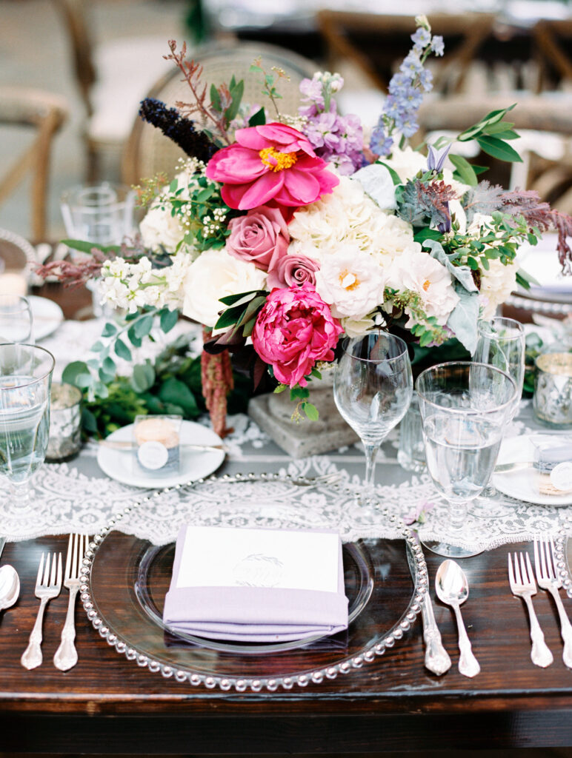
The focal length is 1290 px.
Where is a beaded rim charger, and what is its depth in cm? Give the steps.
Position in the image: (250, 680)
Opposite edges: (84, 601), (417, 613)
Apparent size = sqrt((417 - 84)**2 + (613 - 601)**2) = 333 px
Real size ~ 31.3 cm
Distance = focal length * real size / apparent size = 1290 * 31.3 / 333 = 121.3 cm
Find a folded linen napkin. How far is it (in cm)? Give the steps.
Position in the image: (255, 585)
Opposite edges: (170, 585), (342, 585)
Apparent size = 342 - 170 = 172 px
Real size ~ 16.9 cm
Distance = focal length * real size / apparent size = 1290 * 16.9 / 172 = 126.7 cm
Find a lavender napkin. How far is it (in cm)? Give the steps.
Position in the image: (254, 603)
Opposite edges: (166, 599), (347, 608)
Apparent size = sqrt((347 - 166)**2 + (608 - 599)**2) = 181 px
Real size ~ 17.3 cm
Distance = focal length * real size / apparent size = 1290 * 17.3 / 181 = 123.3 cm
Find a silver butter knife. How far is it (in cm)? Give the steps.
Position in the image: (430, 628)
Opposite edges: (413, 532), (441, 674)
Apparent size = sqrt((441 - 413)**2 + (674 - 532)**2) = 145 px
Real size ~ 13.7 cm
Distance = focal length * real size / apparent size = 1290 * 13.7 / 145 = 121.9 cm
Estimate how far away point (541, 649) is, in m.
1.222
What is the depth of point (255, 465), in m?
1.523
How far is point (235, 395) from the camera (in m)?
1.623
